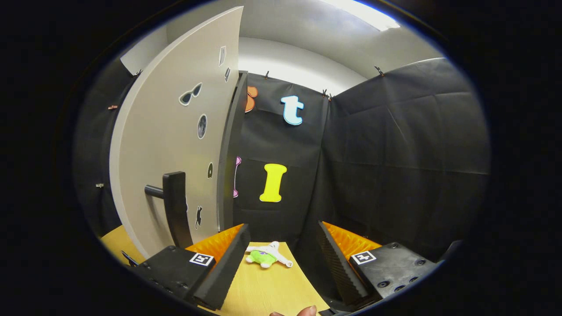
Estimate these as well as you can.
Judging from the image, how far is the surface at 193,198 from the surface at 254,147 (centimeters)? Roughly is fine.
Roughly 80 centimeters.
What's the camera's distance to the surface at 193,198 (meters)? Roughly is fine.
I'd estimate 0.20 meters.
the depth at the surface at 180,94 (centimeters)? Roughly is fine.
Estimated at 11 centimeters.
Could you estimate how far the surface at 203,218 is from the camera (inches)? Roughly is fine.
It's about 10 inches away.
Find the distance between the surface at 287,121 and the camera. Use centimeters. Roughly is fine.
About 103 centimeters.
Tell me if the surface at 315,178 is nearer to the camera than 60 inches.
yes
